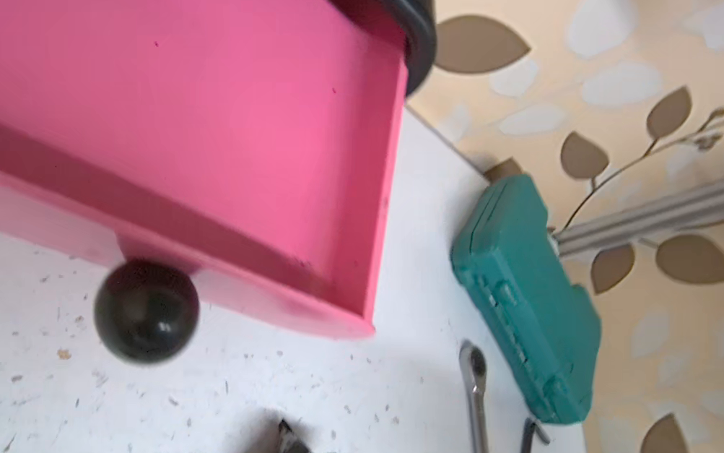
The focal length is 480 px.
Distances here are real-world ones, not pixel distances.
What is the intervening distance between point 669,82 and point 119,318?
2.118 feet

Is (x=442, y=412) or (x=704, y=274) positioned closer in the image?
(x=442, y=412)

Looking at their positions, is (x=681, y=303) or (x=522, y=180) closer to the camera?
(x=522, y=180)

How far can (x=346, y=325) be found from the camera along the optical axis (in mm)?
165

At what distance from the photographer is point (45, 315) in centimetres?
22.3

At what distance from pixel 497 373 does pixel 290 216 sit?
0.43 m

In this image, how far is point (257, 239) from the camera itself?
0.18 meters

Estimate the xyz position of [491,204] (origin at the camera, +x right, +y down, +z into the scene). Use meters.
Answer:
(0.147, -0.020, 0.598)

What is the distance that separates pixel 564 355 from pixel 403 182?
10.27 inches

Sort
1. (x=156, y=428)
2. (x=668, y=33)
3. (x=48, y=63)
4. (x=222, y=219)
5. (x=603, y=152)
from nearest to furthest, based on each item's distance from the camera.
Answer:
(x=48, y=63), (x=222, y=219), (x=156, y=428), (x=668, y=33), (x=603, y=152)

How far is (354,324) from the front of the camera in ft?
0.55

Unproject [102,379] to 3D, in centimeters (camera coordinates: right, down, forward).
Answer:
(-13.8, 7.6, 23.4)

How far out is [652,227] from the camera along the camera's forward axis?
803 millimetres

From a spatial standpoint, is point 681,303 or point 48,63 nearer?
point 48,63

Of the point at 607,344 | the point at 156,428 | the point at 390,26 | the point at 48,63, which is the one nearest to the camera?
the point at 48,63

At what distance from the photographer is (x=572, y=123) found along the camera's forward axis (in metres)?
0.65

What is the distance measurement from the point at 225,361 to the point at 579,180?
24.13 inches

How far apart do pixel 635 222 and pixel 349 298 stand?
0.74 m

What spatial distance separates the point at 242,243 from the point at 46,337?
129 mm

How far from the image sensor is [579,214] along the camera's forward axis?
2.700 feet

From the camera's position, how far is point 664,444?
69.2 centimetres

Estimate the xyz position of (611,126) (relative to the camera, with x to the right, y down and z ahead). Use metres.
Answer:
(0.300, -0.110, 0.659)

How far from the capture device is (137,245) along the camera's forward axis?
0.401 ft
